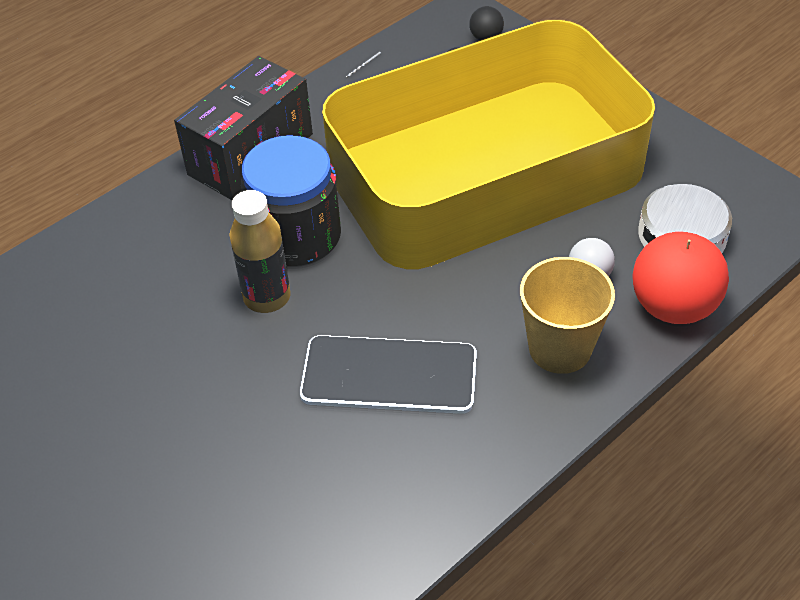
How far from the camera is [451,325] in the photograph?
1042 millimetres

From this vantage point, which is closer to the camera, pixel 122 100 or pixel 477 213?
pixel 477 213

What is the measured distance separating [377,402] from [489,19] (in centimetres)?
52.0

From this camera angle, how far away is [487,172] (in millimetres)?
1166

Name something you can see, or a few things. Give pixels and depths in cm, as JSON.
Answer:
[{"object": "ball", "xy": [486, 23], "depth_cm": 128.0}, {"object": "bottle", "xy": [258, 254], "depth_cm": 99.7}]

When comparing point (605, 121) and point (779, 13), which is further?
point (779, 13)

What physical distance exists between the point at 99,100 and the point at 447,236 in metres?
1.581

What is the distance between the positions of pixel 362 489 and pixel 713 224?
42.0cm

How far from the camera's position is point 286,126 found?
116.9 centimetres

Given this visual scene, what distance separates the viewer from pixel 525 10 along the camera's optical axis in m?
2.598

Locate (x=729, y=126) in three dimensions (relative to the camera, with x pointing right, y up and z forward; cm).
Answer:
(67.8, 35.7, 232.3)

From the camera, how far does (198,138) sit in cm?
111.6

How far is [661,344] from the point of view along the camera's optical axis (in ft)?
3.348

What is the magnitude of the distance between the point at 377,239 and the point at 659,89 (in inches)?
58.71

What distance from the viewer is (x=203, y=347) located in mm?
1035

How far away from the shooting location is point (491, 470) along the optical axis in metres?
0.942

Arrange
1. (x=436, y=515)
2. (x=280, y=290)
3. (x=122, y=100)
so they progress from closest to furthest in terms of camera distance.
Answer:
(x=436, y=515), (x=280, y=290), (x=122, y=100)

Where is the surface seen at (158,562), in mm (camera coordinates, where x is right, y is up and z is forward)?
(-192, -209, 897)
